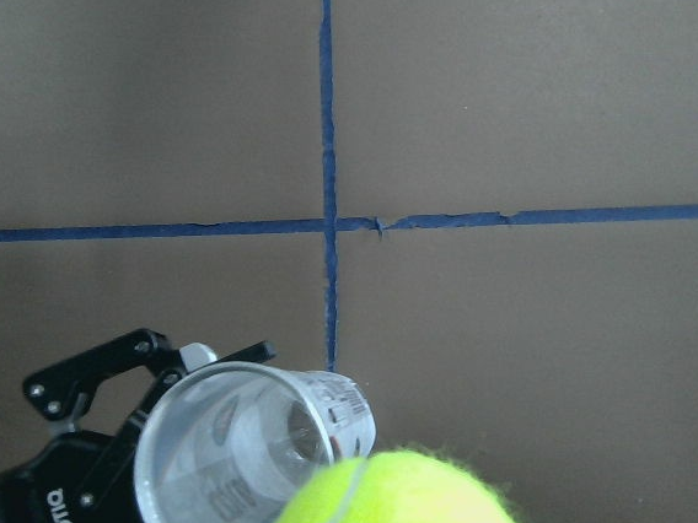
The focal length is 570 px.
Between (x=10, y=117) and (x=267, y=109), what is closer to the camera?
(x=267, y=109)

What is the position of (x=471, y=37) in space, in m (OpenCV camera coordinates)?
(0.093, -0.171, 0.433)

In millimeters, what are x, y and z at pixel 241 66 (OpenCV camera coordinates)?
(-86, -157, 455)

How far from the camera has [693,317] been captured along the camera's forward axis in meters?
0.39

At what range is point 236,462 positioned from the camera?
0.821 feet

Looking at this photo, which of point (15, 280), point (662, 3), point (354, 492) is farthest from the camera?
point (15, 280)

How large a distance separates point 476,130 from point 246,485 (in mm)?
299

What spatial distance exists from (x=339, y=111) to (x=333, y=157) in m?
0.04

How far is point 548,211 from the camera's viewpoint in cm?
41.2

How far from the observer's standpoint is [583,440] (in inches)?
15.46

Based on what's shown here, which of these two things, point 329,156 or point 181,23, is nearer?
point 329,156

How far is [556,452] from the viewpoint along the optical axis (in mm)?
394

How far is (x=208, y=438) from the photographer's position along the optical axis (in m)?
0.24

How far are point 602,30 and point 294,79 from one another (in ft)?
0.77

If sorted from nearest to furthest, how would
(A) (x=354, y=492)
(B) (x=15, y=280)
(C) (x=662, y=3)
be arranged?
(A) (x=354, y=492)
(C) (x=662, y=3)
(B) (x=15, y=280)

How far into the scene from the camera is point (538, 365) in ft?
1.32

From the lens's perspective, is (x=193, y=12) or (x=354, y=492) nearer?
(x=354, y=492)

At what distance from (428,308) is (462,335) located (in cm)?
3.1

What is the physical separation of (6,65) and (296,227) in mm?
296

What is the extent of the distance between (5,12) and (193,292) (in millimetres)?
305

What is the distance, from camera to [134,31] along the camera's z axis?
471 millimetres

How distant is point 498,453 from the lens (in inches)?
15.70

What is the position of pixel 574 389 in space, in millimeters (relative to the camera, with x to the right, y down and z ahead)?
(156, 89, 397)
